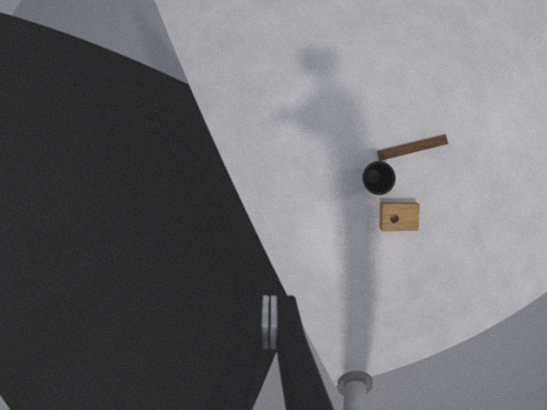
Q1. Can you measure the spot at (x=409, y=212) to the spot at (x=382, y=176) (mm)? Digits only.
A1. 84

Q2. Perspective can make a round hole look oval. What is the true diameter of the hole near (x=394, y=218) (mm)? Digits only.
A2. 17

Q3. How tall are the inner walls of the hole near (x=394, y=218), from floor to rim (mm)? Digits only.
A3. 21

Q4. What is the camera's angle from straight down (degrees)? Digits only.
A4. 16

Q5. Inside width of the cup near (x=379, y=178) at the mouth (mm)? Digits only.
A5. 47

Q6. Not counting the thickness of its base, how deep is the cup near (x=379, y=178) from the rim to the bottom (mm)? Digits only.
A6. 80

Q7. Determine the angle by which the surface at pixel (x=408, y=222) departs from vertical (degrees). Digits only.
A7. 90

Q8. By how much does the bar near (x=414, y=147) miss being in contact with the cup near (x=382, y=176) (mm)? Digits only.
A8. 13

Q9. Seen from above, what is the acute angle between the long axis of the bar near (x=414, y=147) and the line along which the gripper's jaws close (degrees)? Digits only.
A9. 17

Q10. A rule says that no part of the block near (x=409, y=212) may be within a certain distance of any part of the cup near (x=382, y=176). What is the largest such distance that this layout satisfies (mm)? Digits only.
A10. 29

